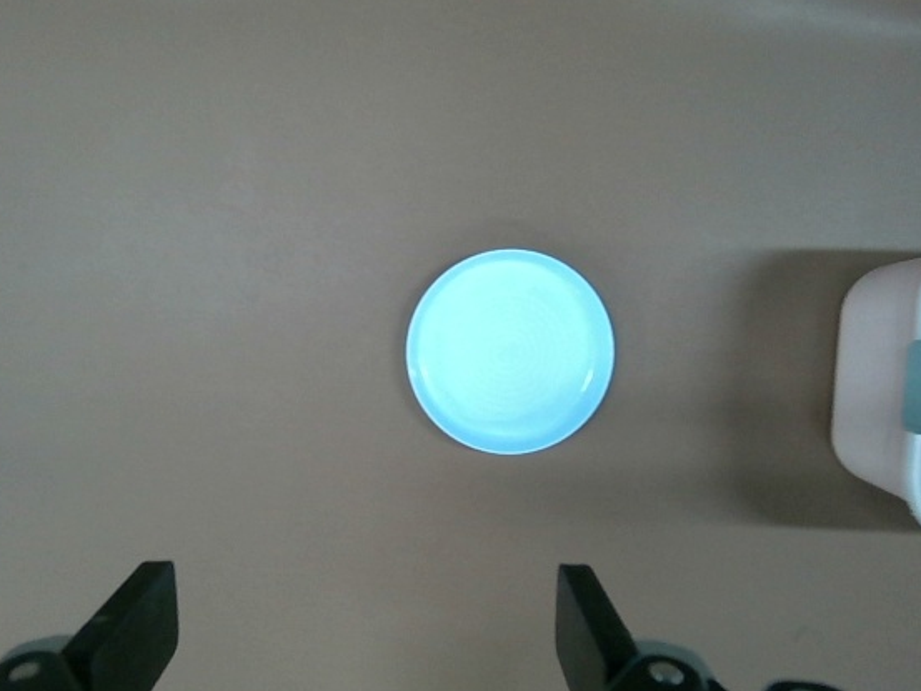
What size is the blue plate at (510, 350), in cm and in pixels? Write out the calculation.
Physical size ≈ 18.8 cm
Edge pixels: (407, 352), (613, 352)
Apparent size = 613 - 407 = 206 px
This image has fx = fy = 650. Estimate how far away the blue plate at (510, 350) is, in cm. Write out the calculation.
Depth = focal length * physical size / apparent size = 650 * 18.8 / 206 = 59.3 cm
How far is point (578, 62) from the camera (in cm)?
58.6
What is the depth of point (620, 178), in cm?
59.1
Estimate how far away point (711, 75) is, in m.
0.582
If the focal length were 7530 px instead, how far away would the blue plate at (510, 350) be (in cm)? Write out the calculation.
Depth = focal length * physical size / apparent size = 7530 * 18.8 / 206 = 687.2 cm
